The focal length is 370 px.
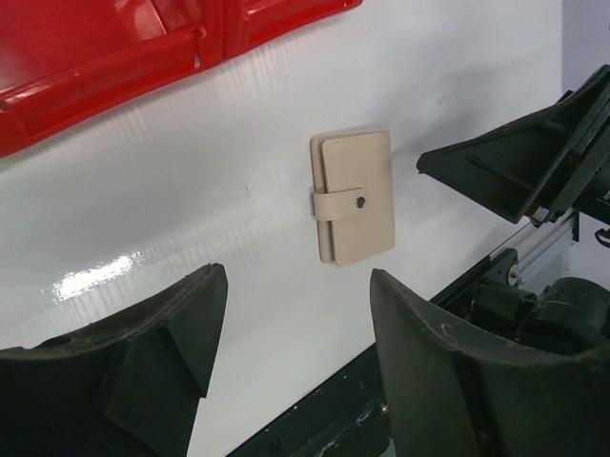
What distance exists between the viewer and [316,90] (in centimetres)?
28.3

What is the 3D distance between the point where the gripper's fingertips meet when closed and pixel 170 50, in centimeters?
12.6

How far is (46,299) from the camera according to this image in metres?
0.21

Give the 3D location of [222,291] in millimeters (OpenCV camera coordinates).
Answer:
(-32, 22, 142)

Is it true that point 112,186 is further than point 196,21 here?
Yes

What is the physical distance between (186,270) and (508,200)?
0.719ft

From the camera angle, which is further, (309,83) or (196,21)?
(309,83)

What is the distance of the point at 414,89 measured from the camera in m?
0.34

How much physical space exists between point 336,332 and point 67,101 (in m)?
0.27

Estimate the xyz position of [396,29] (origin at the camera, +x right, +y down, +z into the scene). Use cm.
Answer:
(7.6, -17.5, 31.6)

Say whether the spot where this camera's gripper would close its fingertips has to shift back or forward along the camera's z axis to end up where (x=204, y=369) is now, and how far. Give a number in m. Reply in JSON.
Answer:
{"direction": "back", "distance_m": 0.030}

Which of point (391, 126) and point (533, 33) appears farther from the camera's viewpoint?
point (533, 33)

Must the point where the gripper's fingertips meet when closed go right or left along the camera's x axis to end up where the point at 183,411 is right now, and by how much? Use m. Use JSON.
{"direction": "left", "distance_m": 0.029}

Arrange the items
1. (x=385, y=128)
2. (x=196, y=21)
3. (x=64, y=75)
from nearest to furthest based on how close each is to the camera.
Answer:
1. (x=64, y=75)
2. (x=196, y=21)
3. (x=385, y=128)

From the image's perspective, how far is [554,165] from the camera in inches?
8.66

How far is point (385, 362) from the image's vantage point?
0.12 metres

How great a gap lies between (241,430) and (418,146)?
11.75 inches

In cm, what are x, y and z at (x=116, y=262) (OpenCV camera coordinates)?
(-11.5, 1.7, 22.7)

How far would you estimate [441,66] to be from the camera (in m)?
0.36

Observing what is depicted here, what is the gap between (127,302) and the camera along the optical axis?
0.23 m

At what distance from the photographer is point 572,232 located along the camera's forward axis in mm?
621

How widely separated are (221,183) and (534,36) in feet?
1.45

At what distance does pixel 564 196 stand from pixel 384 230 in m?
0.14

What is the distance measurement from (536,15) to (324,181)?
374 mm

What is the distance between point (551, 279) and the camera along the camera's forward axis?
23.93 inches

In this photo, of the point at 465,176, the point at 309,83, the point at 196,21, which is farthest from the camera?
the point at 309,83

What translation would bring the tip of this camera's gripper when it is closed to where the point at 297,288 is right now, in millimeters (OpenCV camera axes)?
(-3, 29, 158)
